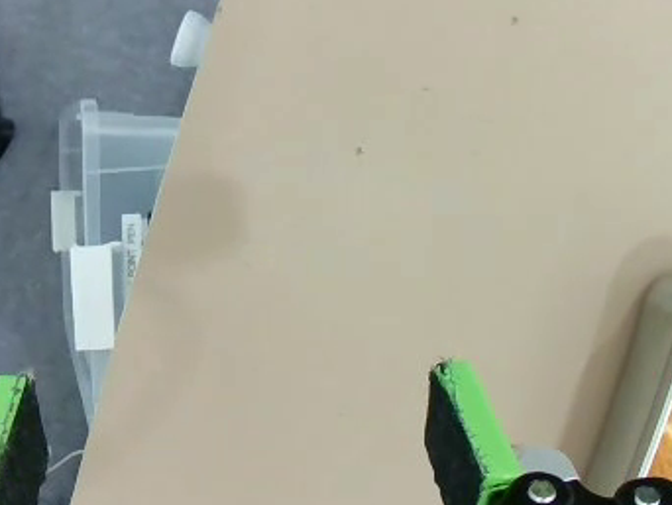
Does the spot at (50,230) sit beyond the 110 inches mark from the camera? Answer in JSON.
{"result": false}
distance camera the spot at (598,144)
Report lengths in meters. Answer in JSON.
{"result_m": 0.329}
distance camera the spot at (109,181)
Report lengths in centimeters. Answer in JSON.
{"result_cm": 69.0}
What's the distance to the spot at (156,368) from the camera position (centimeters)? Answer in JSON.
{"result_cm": 30.1}
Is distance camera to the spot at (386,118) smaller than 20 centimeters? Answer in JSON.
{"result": false}
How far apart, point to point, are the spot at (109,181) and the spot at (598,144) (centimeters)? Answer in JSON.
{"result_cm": 50.7}
